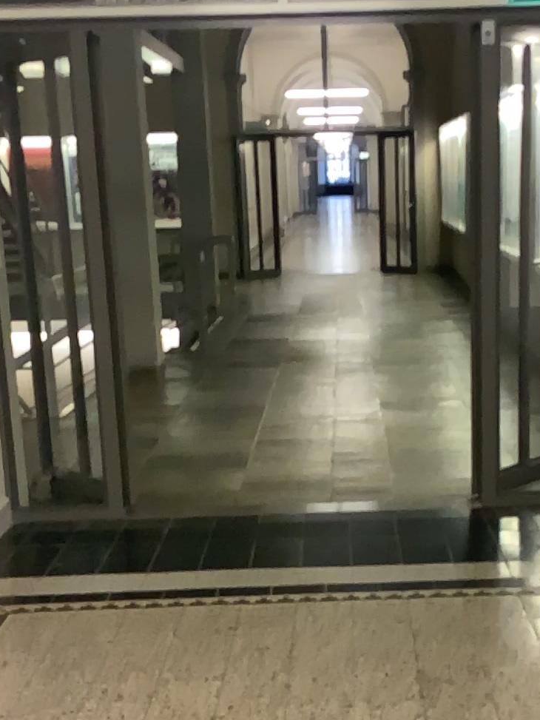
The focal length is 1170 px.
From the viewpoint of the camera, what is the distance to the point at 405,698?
3.35 m

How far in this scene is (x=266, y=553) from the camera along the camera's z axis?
4.58m

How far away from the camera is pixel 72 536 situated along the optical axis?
16.0 ft

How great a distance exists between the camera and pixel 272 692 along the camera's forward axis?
344 cm

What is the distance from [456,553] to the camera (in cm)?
450
